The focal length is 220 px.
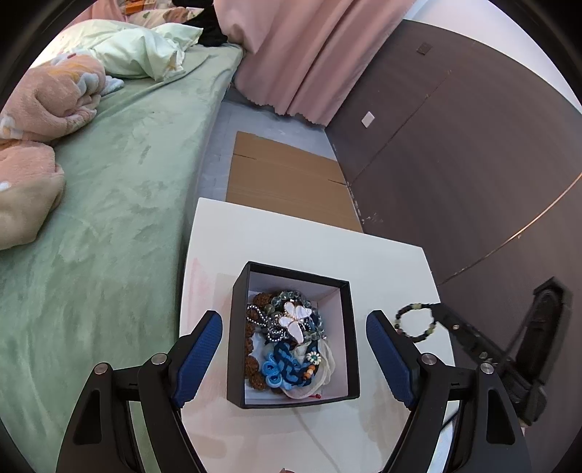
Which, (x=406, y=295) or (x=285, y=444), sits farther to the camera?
(x=406, y=295)

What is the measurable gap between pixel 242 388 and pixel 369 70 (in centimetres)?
170.8

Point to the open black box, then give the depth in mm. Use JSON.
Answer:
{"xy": [238, 327], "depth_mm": 160}

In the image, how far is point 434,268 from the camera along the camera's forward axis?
2.293ft

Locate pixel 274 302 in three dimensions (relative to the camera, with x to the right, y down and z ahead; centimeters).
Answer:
(-1.7, 4.5, 20.2)

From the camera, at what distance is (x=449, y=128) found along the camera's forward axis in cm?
62.5

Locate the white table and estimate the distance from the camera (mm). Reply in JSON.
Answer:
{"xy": [291, 247], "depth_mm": 278}

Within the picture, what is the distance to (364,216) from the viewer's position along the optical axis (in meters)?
1.091

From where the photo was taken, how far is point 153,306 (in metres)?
0.176

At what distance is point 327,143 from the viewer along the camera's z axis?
144.9 cm

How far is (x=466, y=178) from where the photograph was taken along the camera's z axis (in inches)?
22.98

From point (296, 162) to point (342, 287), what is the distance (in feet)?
3.520

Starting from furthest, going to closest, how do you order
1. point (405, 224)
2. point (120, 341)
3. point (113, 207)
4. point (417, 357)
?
point (405, 224), point (113, 207), point (120, 341), point (417, 357)

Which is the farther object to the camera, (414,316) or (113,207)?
(414,316)

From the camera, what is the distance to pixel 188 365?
7.1 centimetres

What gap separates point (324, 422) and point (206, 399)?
12.2cm

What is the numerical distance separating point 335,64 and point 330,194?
0.882 metres

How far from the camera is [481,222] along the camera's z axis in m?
0.534

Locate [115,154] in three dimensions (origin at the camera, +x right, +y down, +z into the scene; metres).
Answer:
(-0.255, -0.142, 0.224)

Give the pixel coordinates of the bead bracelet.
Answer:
(417, 323)
